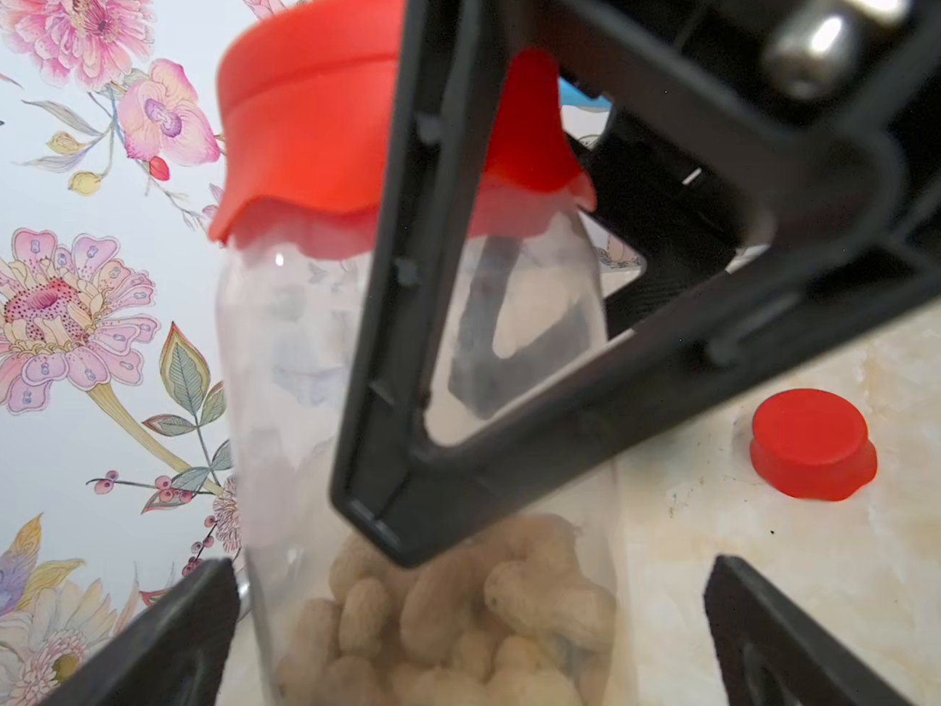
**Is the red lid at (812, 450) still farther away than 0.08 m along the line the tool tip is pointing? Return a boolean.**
True

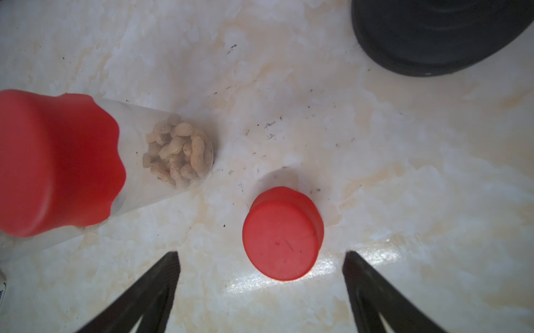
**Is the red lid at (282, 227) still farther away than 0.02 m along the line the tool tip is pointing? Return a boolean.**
True

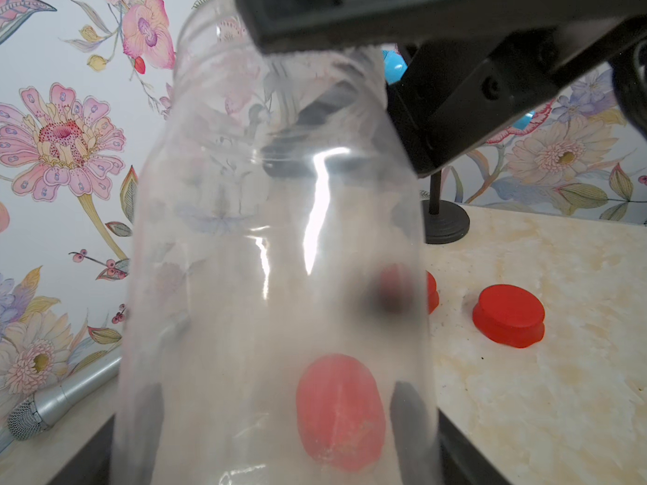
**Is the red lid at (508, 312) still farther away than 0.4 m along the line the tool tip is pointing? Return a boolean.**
False

